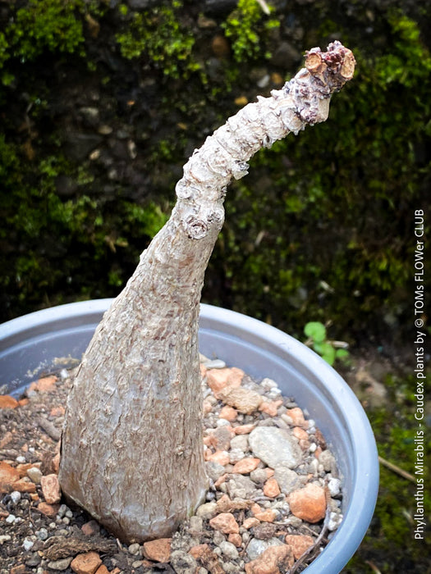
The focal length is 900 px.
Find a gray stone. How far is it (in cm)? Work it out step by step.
Location: (275, 446)
Endpoints: (249, 434), (300, 459)
Apparent span = sqrt((300 - 249)^2 + (459 - 434)^2) = 57 px
Actual span ≈ 2.1 cm
Depth = focal length * actual span / apparent span = 900 * 2.1 / 57 = 33.2 cm
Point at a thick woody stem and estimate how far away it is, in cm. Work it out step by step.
Location: (162, 333)
Endpoints: (96, 517), (314, 50)
Apparent span = sqrt((314 - 96)^2 + (517 - 50)^2) = 515 px
Actual span ≈ 15.6 cm
Depth = focal length * actual span / apparent span = 900 * 15.6 / 515 = 27.3 cm
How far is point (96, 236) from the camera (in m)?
0.430
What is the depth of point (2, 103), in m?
0.389
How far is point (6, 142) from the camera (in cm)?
39.8
